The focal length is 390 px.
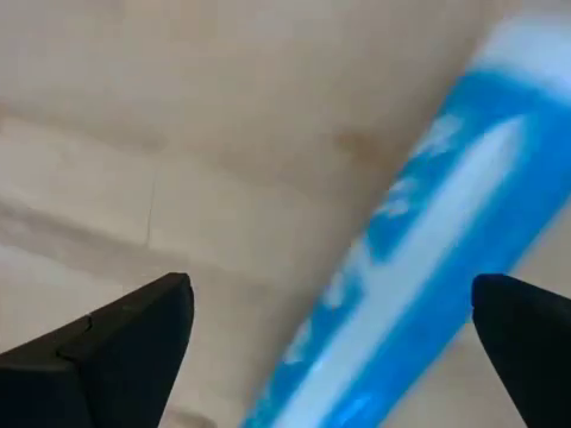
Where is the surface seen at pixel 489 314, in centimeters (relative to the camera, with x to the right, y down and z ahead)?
(5.1, 2.5, 9.4)

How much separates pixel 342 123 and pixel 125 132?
3.57 inches

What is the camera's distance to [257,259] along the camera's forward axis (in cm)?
17.3

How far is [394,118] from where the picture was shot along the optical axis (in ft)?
0.467

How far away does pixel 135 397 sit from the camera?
0.074m

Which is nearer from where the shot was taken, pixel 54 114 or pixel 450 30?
pixel 450 30

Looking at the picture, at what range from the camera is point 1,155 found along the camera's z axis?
0.583 ft

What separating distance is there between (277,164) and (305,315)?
0.072 meters

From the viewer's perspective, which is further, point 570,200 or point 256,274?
point 256,274

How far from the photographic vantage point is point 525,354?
0.081 metres

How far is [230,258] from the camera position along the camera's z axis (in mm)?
175

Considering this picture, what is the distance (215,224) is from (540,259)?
135 millimetres

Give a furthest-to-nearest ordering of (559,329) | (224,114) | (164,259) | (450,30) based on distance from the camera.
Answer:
(164,259)
(224,114)
(450,30)
(559,329)

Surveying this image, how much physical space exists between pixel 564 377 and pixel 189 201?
14.1 cm

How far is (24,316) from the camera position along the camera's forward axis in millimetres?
209

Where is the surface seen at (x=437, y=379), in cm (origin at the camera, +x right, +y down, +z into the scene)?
(7.2, 7.9, 17.8)

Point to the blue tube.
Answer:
(425, 238)

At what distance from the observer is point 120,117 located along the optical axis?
16.1 cm
